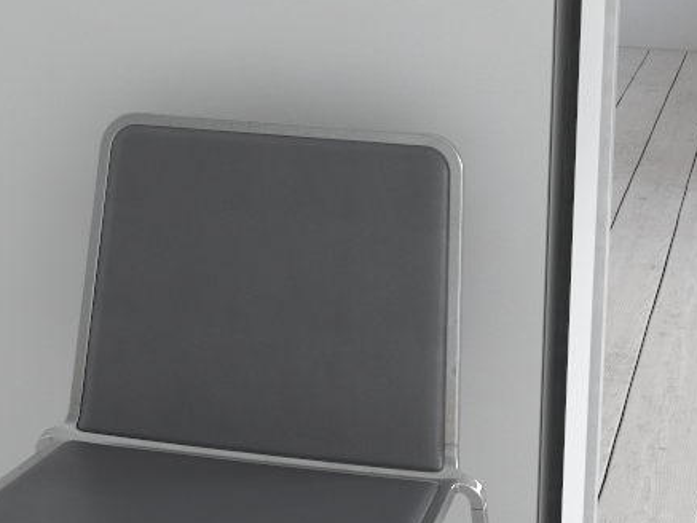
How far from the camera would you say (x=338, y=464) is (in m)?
1.58

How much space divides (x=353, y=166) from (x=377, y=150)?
32 millimetres

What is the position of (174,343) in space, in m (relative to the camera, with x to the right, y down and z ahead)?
(-0.19, 0.09, 1.63)

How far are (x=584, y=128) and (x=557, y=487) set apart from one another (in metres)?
0.52

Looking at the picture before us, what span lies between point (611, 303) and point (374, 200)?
6.02ft

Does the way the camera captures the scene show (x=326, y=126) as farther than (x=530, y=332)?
No

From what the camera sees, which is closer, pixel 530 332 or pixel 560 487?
pixel 530 332

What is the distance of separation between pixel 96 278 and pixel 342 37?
391 millimetres

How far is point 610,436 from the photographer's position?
2.63m

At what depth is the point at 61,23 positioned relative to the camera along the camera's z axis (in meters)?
1.74

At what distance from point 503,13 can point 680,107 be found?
152 inches

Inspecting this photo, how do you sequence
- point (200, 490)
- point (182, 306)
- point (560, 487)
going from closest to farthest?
point (200, 490) → point (182, 306) → point (560, 487)

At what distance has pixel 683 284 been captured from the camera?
3397 millimetres

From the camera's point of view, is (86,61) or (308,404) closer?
(308,404)

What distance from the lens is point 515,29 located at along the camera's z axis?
1.58 metres

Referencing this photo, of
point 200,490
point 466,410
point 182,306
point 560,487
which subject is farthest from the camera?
point 560,487

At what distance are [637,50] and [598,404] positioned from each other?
4.70 m

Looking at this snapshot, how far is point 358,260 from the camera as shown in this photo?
1.56 m

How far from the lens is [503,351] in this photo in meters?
1.70

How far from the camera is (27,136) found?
1.81 metres

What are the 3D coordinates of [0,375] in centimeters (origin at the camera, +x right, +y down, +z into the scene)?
(-45, 14, 193)

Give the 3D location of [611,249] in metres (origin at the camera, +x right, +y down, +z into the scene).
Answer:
(0.69, -0.03, 3.66)

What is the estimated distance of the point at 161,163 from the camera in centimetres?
162
